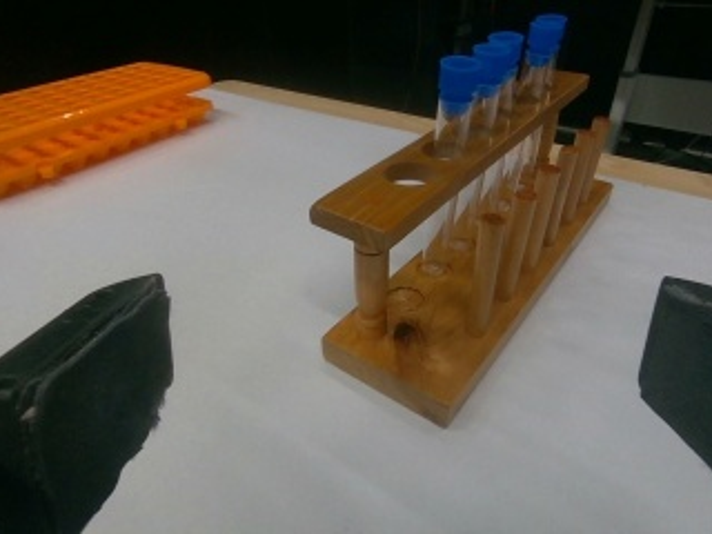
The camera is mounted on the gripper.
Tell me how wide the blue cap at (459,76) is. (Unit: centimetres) 1.5 centimetres.
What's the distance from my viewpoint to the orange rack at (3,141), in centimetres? 36.6 centimetres.
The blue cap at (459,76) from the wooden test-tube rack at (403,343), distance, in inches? 4.6 inches.
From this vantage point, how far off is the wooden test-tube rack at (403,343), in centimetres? 21.9 centimetres.
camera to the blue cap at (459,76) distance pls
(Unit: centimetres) 19.3 centimetres.
